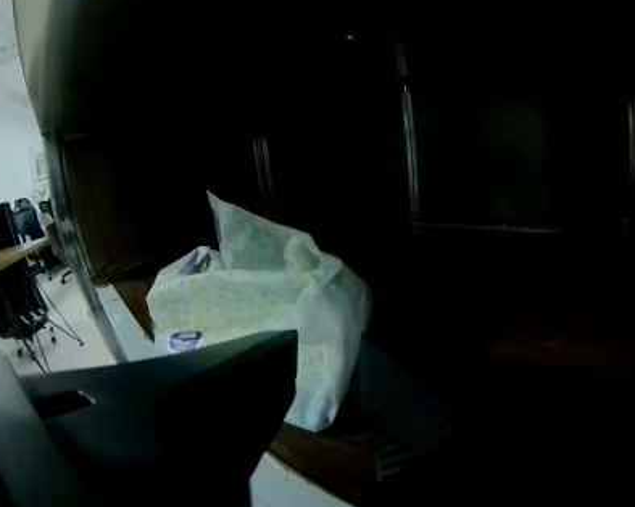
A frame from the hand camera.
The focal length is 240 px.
Q1. the depth at the surface at (522, 139)?
Options: 3.1 inches | 9.3 inches | 5.4 inches
A1. 9.3 inches

Q2. Need depth of the surface at (415, 179) from the camera.
Options: 13.9 inches | 24.8 inches
A2. 13.9 inches

Q3. Find the depth of the surface at (112, 219).
Options: 40.1 inches | 13.3 inches | 7.7 inches | 23.1 inches
A3. 13.3 inches

Q4. What's the depth of the surface at (500, 129) in this frame?
Options: 9.8 inches | 15.3 inches | 6.3 inches
A4. 9.8 inches

Q5. How far back from the lens is the surface at (416, 163)?
Options: 28.5 inches | 13.4 inches | 3.0 inches | 6.3 inches
A5. 13.4 inches

Q6. If I drew a straight line from the surface at (500, 129) to the surface at (415, 179), how long would it be?
Options: 5.8 inches | 12.5 inches
A6. 5.8 inches

